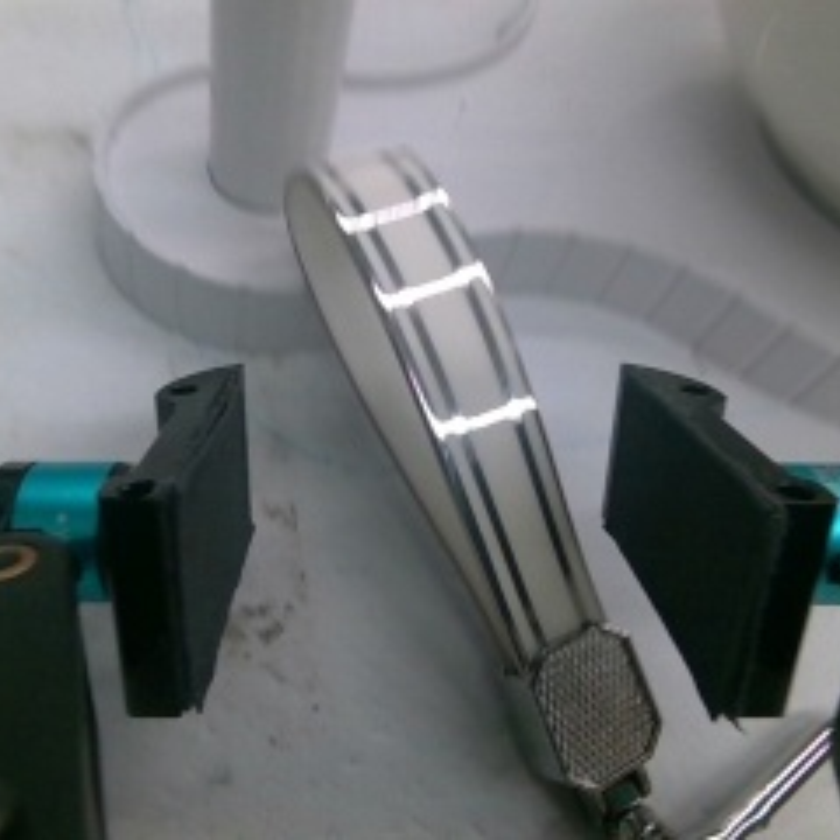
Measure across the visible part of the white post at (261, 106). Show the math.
Physical size ≈ 1.9 cm
Edges: (211, 106), (334, 106)
Size in pixels = 334 - 211 = 123 px
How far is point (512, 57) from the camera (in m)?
0.164
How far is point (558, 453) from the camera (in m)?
0.128
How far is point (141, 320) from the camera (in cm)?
12.7
